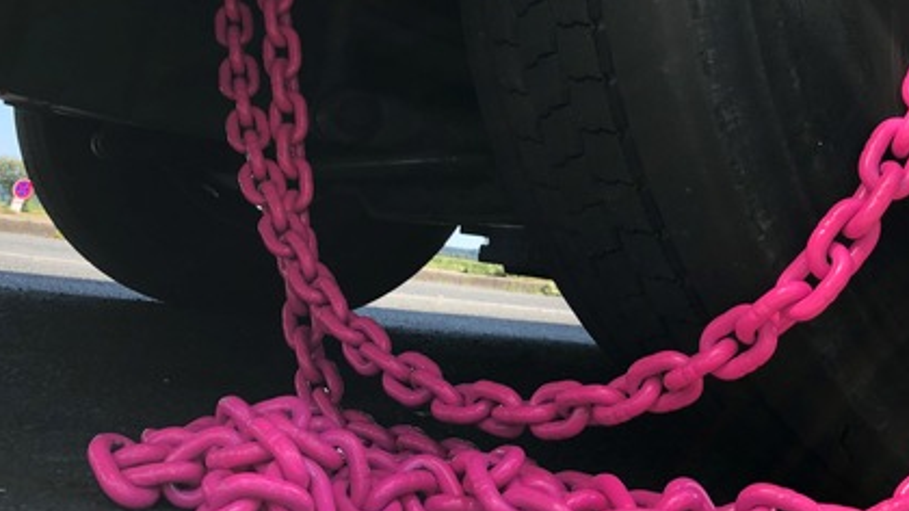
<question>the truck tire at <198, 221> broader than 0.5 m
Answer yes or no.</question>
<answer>No.</answer>
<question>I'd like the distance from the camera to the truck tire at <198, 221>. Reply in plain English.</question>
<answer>The distance between the lens and the truck tire at <198, 221> is 3.82 m.</answer>
